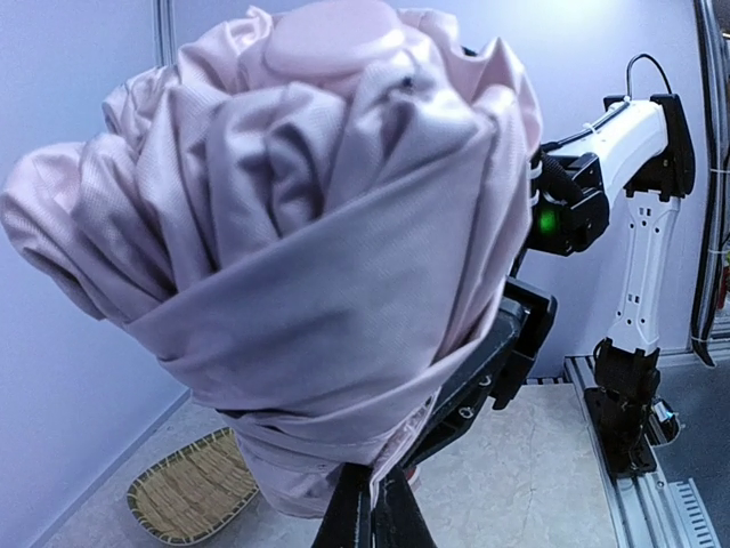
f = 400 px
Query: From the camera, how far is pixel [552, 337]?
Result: 0.697 metres
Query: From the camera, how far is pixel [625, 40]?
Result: 0.491 metres
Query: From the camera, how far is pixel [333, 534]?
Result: 0.062 metres
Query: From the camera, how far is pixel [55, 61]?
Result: 0.434 metres
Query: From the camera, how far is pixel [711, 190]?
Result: 0.514 metres
